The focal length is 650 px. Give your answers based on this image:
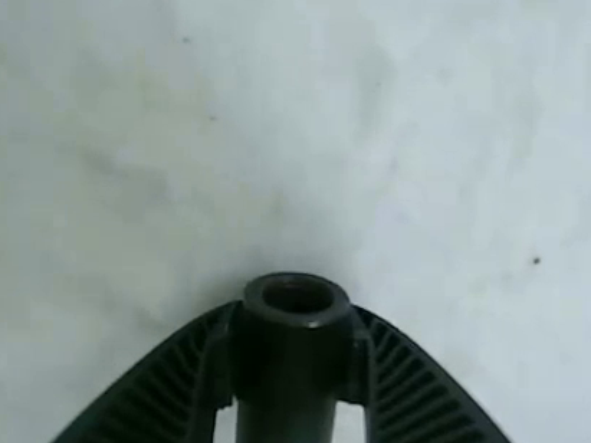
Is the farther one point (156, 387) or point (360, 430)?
point (360, 430)

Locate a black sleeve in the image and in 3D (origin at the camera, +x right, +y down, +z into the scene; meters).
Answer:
(289, 402), at (-0.001, 0.033, 0.117)

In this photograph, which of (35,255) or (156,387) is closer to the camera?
(156,387)

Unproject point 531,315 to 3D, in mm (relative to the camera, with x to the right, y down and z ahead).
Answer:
(50, 20, 135)

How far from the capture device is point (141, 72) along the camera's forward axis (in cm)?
12.0

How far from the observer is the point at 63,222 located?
0.411ft

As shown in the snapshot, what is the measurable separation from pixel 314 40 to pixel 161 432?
0.238 feet

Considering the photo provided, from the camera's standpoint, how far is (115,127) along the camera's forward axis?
12.2 centimetres

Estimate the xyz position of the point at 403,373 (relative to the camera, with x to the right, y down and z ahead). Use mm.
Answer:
(18, 25, 105)

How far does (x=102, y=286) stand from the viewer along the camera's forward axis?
0.423ft

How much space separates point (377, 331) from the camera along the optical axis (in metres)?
0.119

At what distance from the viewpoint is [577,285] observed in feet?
0.441

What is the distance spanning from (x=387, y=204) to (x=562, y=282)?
42 millimetres

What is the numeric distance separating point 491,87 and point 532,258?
0.119 feet

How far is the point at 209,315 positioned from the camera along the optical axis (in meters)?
0.124

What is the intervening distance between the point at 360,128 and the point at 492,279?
4.2 centimetres

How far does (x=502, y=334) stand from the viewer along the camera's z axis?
136 millimetres

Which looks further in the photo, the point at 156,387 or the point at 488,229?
the point at 488,229
